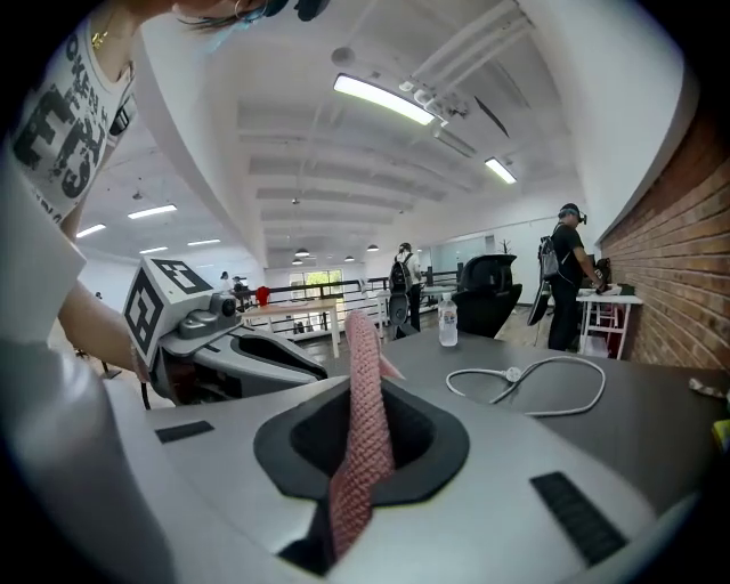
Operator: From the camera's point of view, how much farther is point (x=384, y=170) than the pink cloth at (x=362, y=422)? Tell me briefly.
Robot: It's 344 centimeters deeper.
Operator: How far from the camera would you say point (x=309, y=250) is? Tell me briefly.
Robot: 520 centimeters or so.
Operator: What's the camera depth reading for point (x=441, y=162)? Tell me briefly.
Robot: The camera is 310 centimeters from point (x=441, y=162).
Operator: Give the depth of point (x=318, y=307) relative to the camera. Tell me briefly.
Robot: That's 203 centimeters.
